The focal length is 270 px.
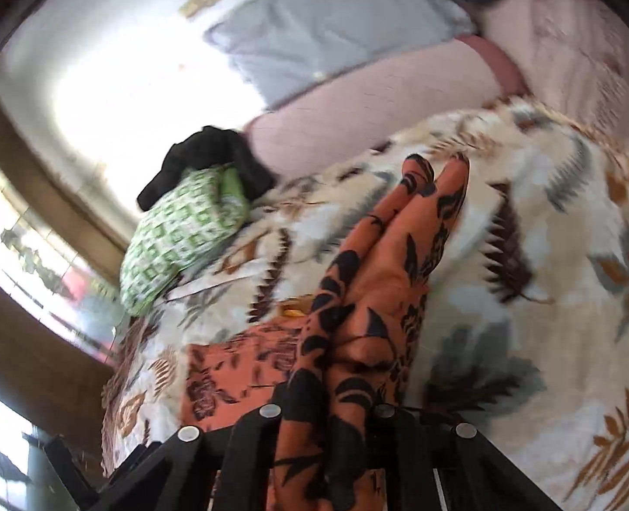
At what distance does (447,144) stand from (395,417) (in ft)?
1.708

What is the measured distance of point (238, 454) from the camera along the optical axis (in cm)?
5.6

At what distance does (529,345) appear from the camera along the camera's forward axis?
0.184 metres

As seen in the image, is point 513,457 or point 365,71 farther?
point 365,71

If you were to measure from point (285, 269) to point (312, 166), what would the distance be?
0.920 feet

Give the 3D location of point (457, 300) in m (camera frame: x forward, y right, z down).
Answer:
(0.263, 0.159, 0.046)

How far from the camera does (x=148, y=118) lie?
77.4 cm

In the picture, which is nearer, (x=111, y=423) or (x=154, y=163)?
(x=111, y=423)

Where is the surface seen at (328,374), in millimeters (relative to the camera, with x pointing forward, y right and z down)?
(85, 5, 40)

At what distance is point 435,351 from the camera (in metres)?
0.239

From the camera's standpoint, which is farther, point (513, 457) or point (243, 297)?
point (243, 297)

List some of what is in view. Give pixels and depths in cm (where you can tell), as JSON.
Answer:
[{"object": "orange floral garment", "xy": [374, 295]}, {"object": "leaf-patterned bedspread", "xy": [535, 251], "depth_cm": 23.6}]

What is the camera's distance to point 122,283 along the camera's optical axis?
652 millimetres

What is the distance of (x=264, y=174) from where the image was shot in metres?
0.636

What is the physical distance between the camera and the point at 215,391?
32.4 cm

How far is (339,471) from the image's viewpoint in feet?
0.181

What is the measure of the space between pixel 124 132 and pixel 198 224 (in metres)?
0.702

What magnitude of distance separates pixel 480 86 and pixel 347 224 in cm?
45.9
